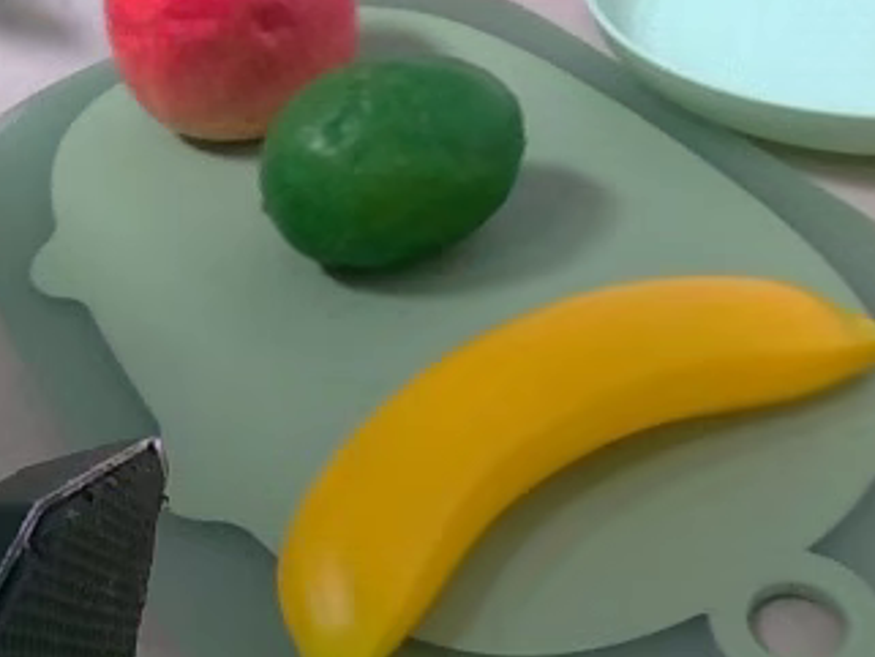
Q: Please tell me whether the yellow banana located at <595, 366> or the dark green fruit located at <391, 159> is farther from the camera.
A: dark green fruit
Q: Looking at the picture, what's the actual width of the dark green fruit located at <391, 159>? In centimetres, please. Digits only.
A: 6.6
